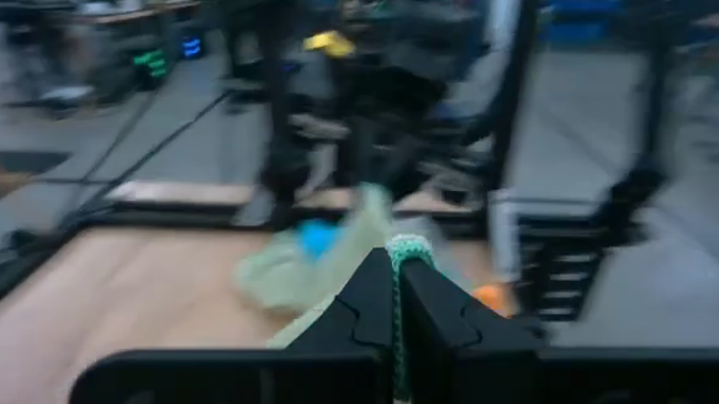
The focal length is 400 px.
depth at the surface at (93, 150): 311 cm
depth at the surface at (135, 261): 63 cm
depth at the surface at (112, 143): 325 cm
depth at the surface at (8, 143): 315 cm
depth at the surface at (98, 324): 52 cm
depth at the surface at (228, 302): 56 cm
